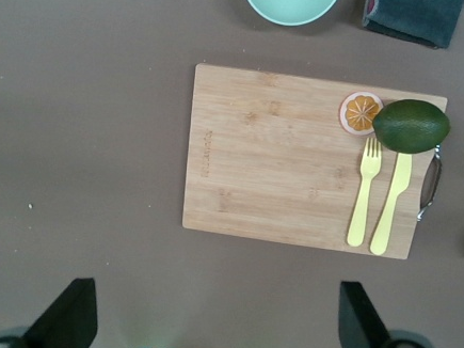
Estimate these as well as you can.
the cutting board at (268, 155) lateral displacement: 4.1 centimetres to the right.
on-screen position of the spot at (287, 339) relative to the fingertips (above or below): Below.
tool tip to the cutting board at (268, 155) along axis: 40.2 centimetres.
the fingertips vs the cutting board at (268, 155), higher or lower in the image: Lower.
